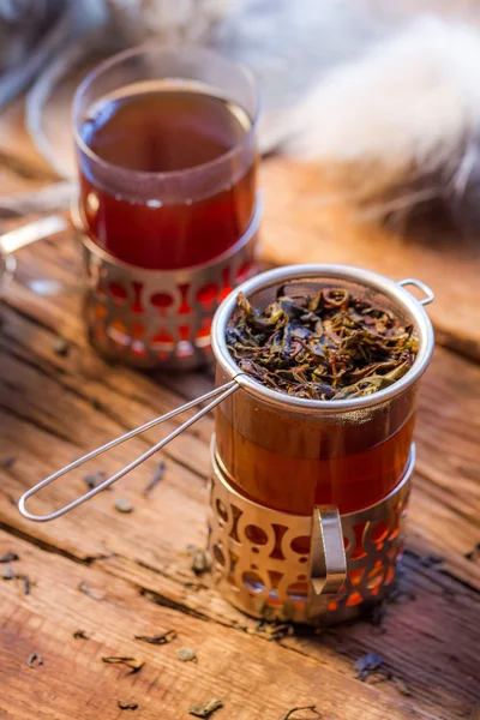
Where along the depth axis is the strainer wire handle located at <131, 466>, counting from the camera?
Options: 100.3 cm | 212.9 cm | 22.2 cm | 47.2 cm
47.2 cm

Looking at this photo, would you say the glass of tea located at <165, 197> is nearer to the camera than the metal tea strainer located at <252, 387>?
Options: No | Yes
No

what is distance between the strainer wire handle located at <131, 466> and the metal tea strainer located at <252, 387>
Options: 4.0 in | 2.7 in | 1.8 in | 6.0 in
1.8 in

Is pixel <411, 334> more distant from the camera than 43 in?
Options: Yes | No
No

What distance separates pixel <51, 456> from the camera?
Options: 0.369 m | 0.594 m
0.594 m

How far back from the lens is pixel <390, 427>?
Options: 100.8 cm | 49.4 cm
49.4 cm

